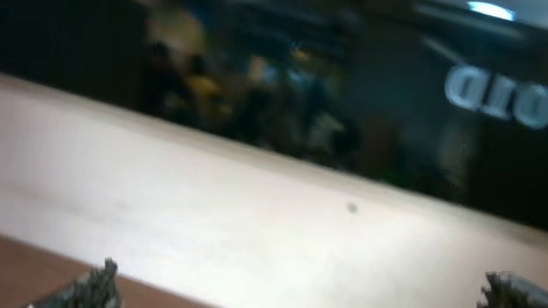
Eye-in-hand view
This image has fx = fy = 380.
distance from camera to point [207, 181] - 894 mm
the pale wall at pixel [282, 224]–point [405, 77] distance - 429 mm
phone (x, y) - not found
